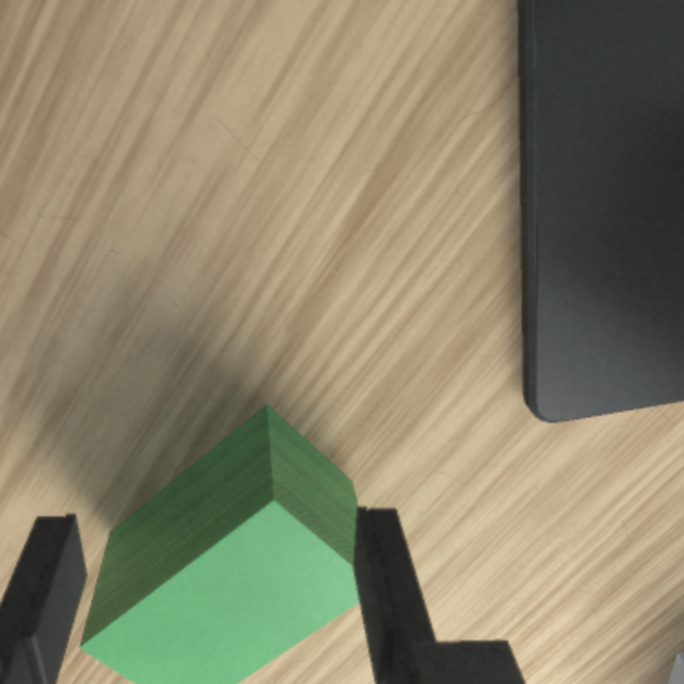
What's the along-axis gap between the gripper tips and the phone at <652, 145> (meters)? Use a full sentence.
Depth-wise, along the approach, the phone at <652, 145> lies in front of the fingers by 0.061 meters.
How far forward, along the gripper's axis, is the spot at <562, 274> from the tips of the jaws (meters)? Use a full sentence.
Ignoring sideways offset, the spot at <562, 274> is ahead of the fingertips along the tool axis by 0.060 meters.
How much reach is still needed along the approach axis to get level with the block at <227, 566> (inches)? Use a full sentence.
The block at <227, 566> lies ahead of the gripper tips, along the gripper axis, by 0.6 inches.
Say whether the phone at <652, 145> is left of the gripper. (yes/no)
No
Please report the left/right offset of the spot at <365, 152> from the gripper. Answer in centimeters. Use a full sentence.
The side-to-side move that centers the gripper on the spot at <365, 152> is 4.1 centimeters to the right.
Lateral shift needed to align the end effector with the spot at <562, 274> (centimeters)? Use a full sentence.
Measured sideways from the fingers, the position of the spot at <562, 274> is 10.1 centimeters to the right.
